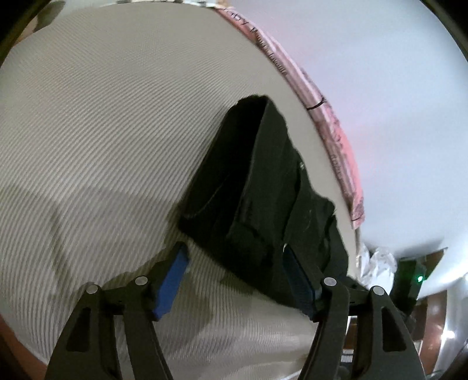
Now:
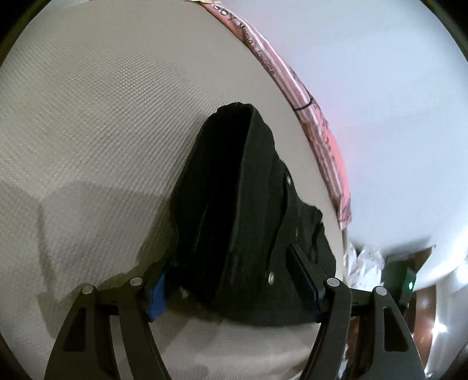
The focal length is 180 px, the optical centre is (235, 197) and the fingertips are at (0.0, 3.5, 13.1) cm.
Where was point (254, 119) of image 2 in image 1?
[269, 105]
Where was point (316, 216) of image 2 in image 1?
[329, 208]
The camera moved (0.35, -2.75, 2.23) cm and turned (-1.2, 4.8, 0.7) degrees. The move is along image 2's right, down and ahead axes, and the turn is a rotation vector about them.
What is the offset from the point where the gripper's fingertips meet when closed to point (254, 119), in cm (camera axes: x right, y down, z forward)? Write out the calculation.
Same point in image 1: (269, 105)
Lens distortion: too large to triangulate
Estimated depth: about 12.4 cm
Right of the camera: about 1.4 cm
Down from the camera: about -5.7 cm
From the fingertips = (right, down, depth) - fingertips = (1.4, -5.7, 12.4) - (0.0, 3.5, 13.1) = (1.4, -9.2, -0.7) cm
Between the fingers? no
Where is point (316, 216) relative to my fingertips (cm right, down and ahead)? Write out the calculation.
Same point in image 1: (329, 208)
Lens distortion: too large to triangulate
Estimated depth: about 33.2 cm
Right of the camera: about 16.2 cm
Down from the camera: about 3.9 cm
From the fingertips = (right, down, depth) - fingertips = (16.2, 3.9, 33.2) - (0.0, 3.5, 13.1) = (16.2, 0.4, 20.1) cm
Between the fingers? no
